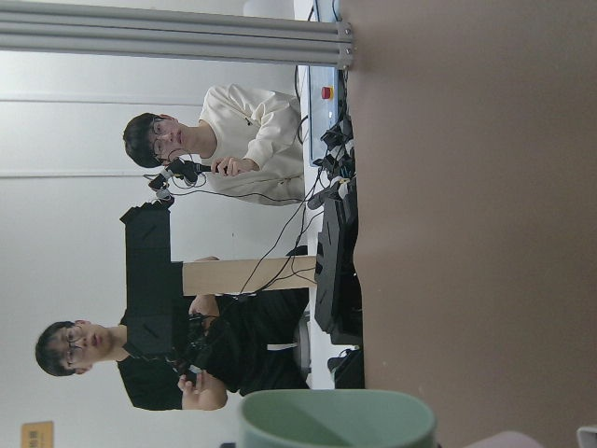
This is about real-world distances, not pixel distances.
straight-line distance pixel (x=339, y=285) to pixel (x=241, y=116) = 1.061 meters.
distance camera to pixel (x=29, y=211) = 2.379 meters.
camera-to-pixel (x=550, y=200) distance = 0.344 meters.
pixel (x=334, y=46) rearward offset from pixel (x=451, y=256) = 0.222 meters.
